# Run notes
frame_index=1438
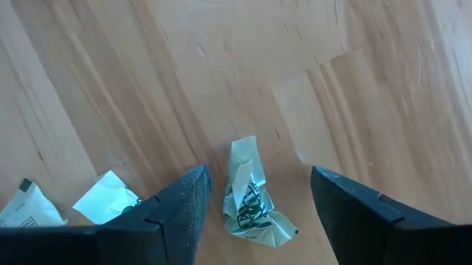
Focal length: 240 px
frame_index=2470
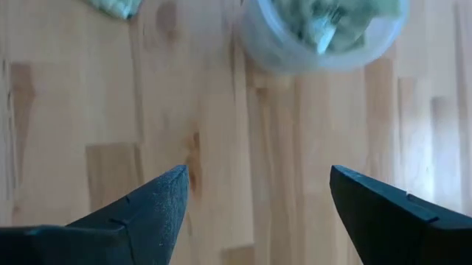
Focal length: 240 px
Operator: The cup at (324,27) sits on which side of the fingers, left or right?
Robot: Right
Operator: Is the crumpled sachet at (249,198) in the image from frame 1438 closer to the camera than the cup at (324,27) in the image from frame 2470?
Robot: Yes
